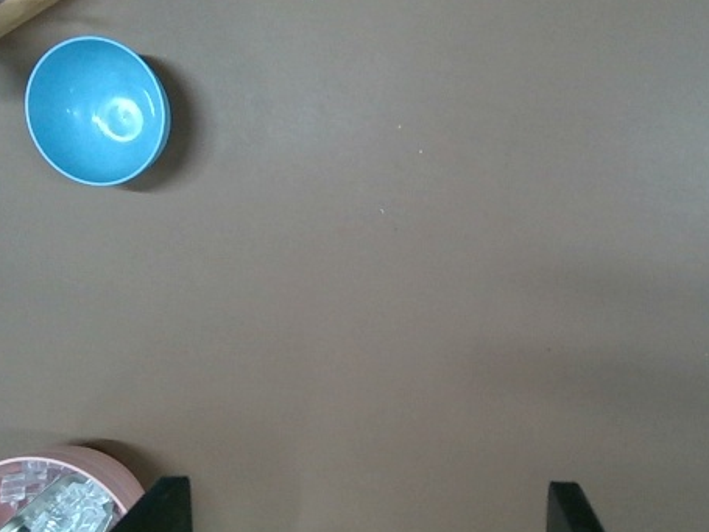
1. Report the depth value at the point at x=413, y=205. (Unit: mm)
It's roughly 616 millimetres from the lens.
2. The point at x=571, y=250 — depth? (Unit: mm)
About 602 millimetres from the camera.
3. ok so the point at x=670, y=250 and the point at x=253, y=528, which one is further away from the camera in this shot
The point at x=253, y=528 lies farther out.
4. How far into the scene is the point at x=462, y=359, counting from the camera? (Unit: mm)
The depth is 632 millimetres.
5. Camera distance of the point at x=186, y=504? (Unit: mm)
Close to 150 millimetres.
6. Could you estimate how far the point at x=7, y=464 is from the camera? (Unit: mm)
Depth: 647 millimetres.
